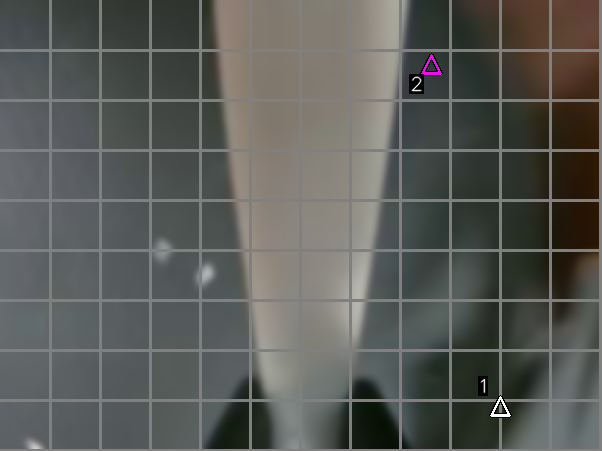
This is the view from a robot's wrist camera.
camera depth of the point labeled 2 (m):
0.163
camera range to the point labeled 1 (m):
0.207
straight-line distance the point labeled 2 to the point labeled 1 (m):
0.130
